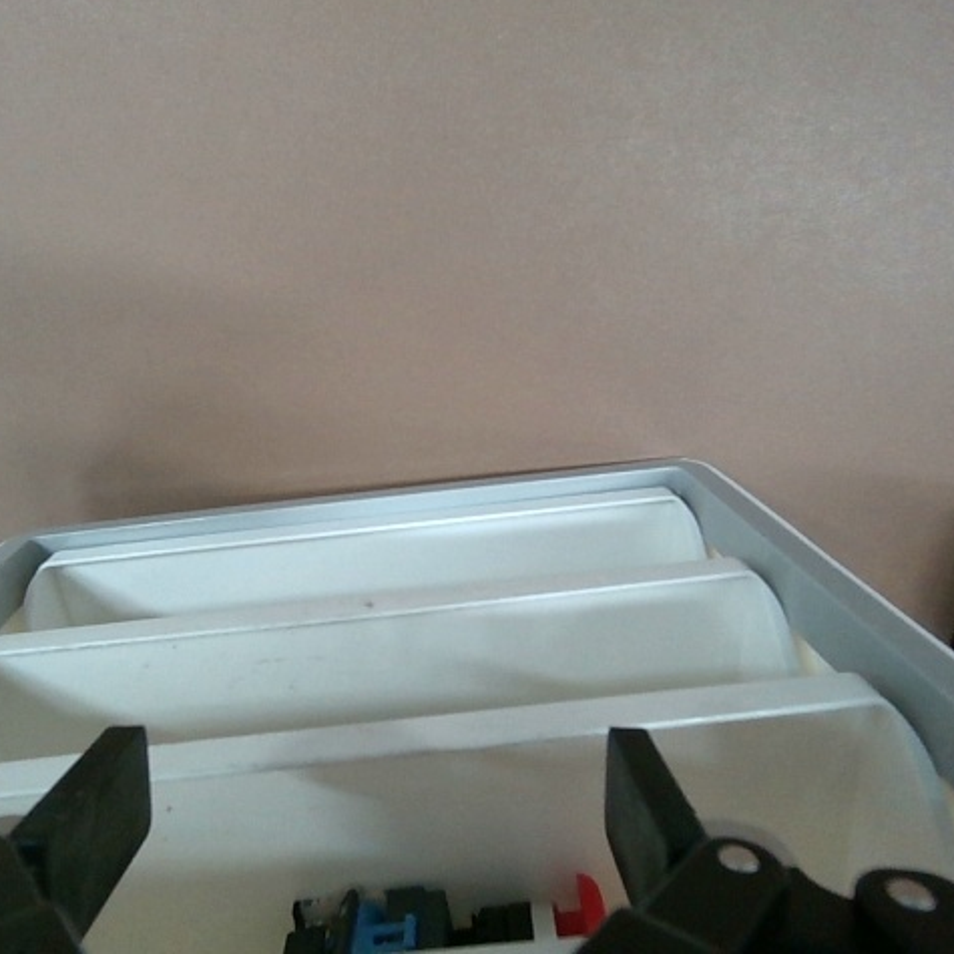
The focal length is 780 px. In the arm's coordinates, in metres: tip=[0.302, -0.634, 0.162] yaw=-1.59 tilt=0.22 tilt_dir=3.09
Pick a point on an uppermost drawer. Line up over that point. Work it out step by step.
Uppermost drawer: at (262, 834)
Spot straight below the gripper: (383, 729)
Offset right in the picture ≈ -0.030 m
Offset up in the picture ≈ -0.027 m
Picture right, in the arm's axes = (cos(yaw), sin(yaw)) = (cos(-1.59), sin(-1.59)) = (-0.019, -1.000)
Picture up, in the arm's axes = (-sin(yaw), cos(yaw)) = (1.000, -0.019)
Move = offset right × picture right + offset up × picture up = -0.030 × (-0.019, -1.000) + (-0.027) × (1.000, -0.019) = (-0.026, 0.031) m
Target = tip + move = (0.302, -0.634) + (-0.026, 0.031) = (0.276, -0.603) m
Distance to move = √((-0.026)² + 0.031²) = 0.040 m
Lined up already (within 0.02 m)? 0.040 ≥ 0.02, so no
